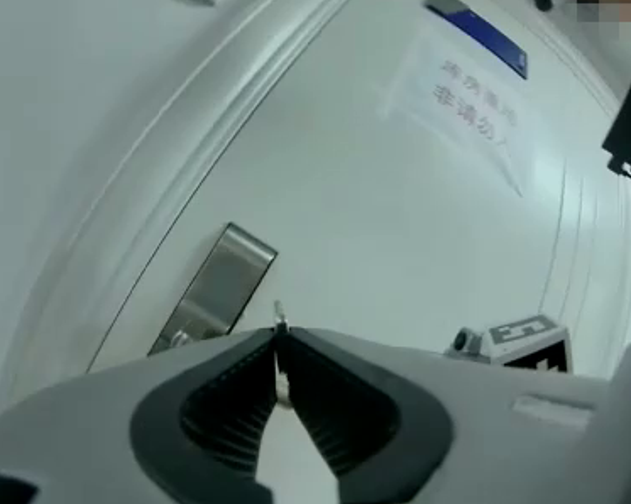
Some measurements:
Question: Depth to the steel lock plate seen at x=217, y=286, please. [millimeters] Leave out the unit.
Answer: 274

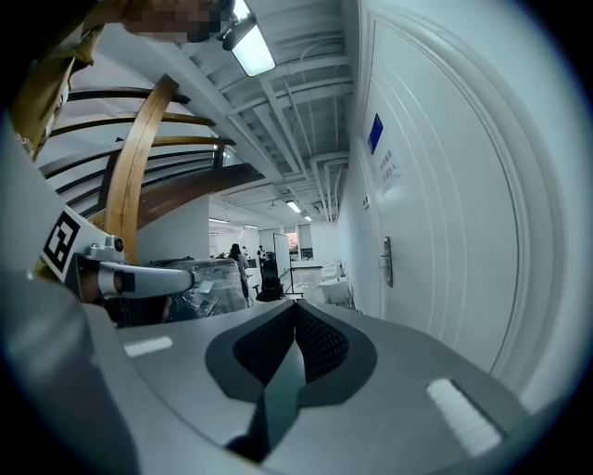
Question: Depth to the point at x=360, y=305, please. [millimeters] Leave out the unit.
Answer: 1922

